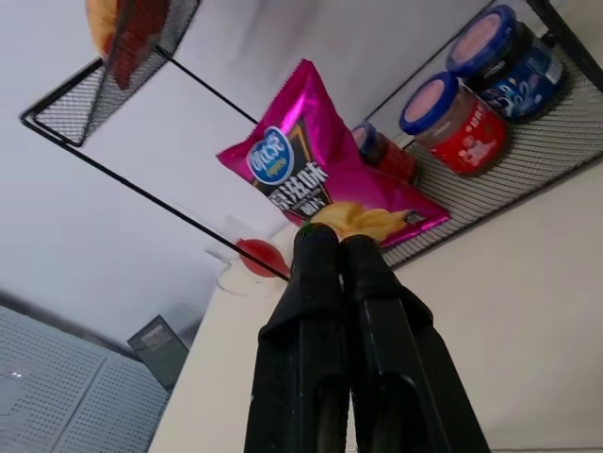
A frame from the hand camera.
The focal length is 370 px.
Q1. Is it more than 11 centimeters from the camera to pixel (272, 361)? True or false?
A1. False.

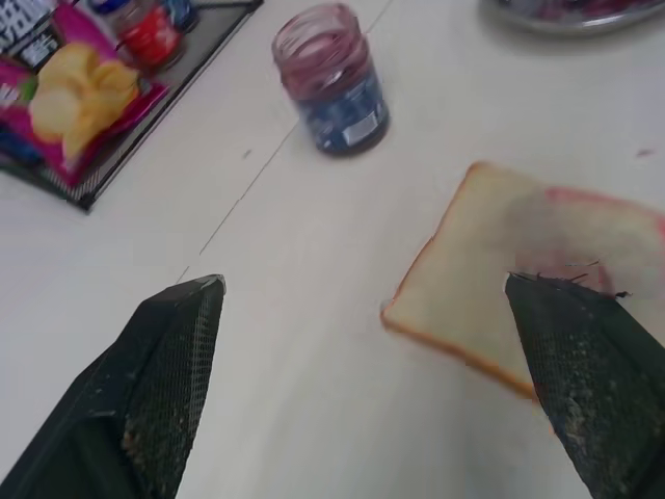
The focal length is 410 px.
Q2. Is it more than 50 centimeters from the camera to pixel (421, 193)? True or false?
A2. False.

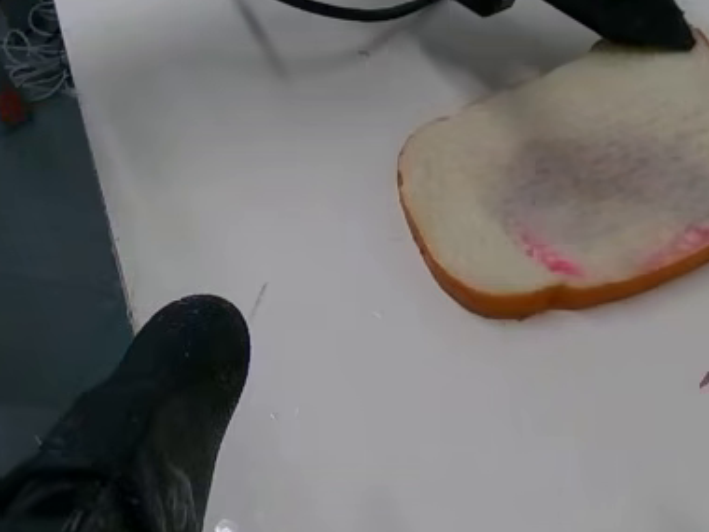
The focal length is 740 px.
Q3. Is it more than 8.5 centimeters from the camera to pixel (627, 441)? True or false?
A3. True.

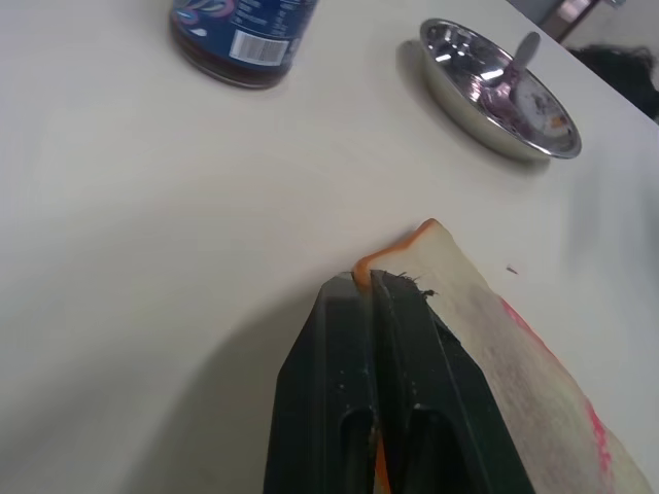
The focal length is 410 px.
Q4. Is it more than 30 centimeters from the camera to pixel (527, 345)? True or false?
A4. False.

